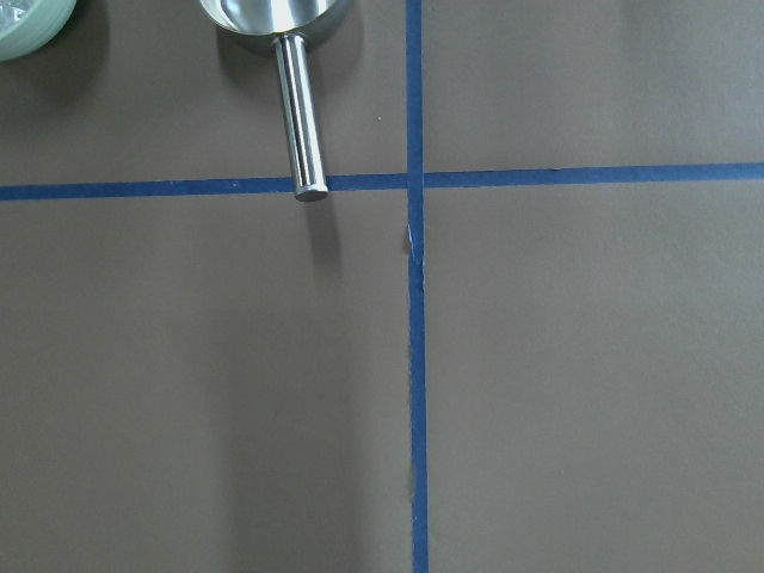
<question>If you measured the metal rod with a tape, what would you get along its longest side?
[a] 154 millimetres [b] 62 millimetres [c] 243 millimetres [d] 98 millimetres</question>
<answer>d</answer>
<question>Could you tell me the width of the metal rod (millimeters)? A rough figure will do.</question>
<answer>17 millimetres</answer>
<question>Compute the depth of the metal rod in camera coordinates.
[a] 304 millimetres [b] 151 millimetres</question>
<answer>a</answer>
